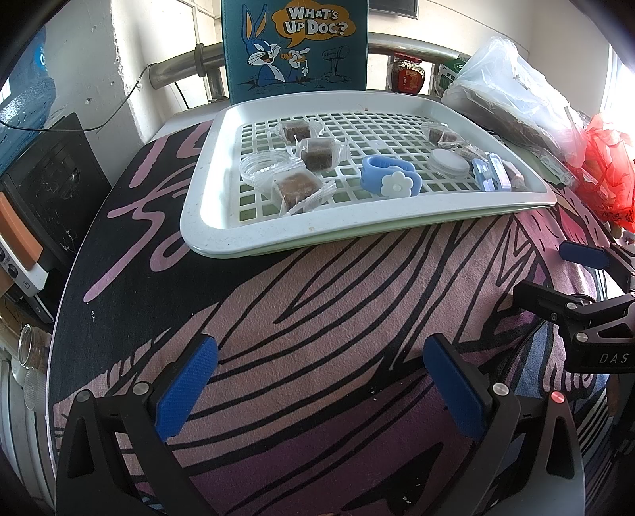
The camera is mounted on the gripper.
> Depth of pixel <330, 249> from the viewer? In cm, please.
14.9
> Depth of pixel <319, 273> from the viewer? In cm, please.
13.9
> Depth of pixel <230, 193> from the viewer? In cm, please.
16.6
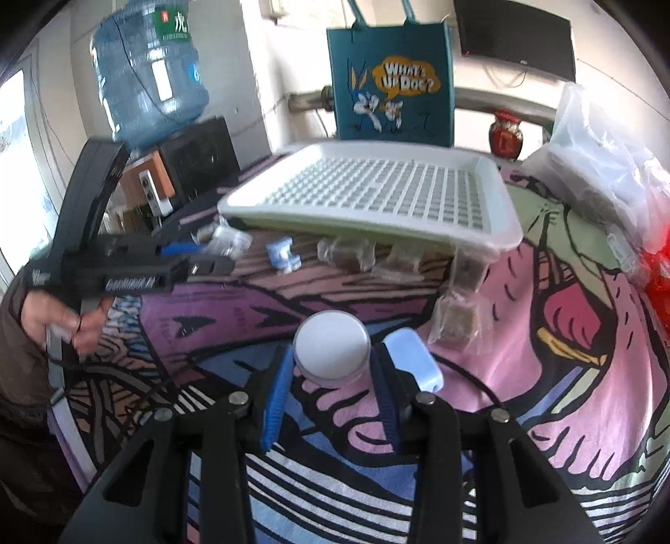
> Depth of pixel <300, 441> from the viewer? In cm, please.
11.9
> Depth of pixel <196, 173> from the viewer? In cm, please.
47.4
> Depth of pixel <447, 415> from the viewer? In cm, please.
6.6
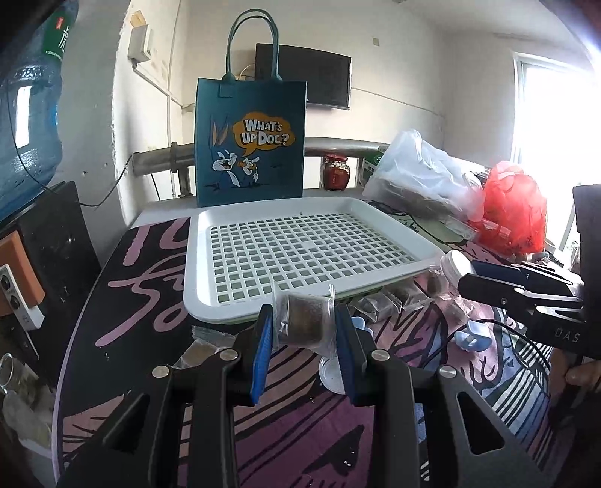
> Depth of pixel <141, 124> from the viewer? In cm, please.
46.0
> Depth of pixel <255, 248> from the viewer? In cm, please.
30.7
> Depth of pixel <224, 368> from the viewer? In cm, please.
6.9
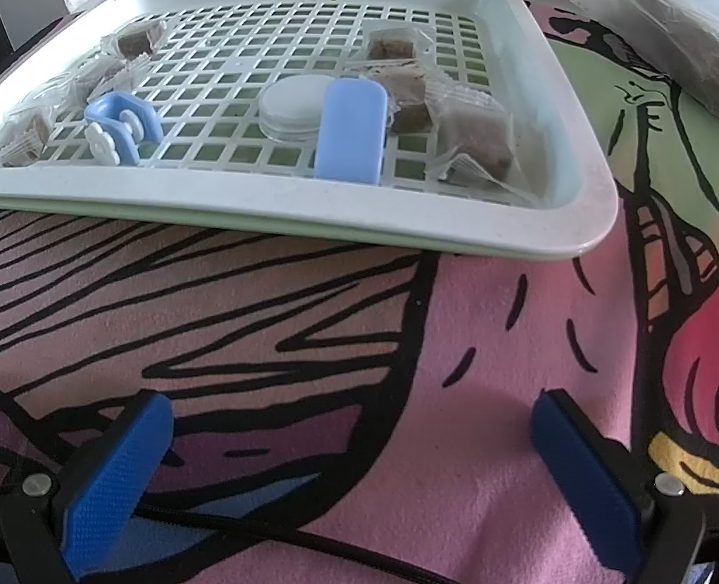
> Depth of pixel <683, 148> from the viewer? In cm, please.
18.8
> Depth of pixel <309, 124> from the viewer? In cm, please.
15.3
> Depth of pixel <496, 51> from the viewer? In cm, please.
21.1
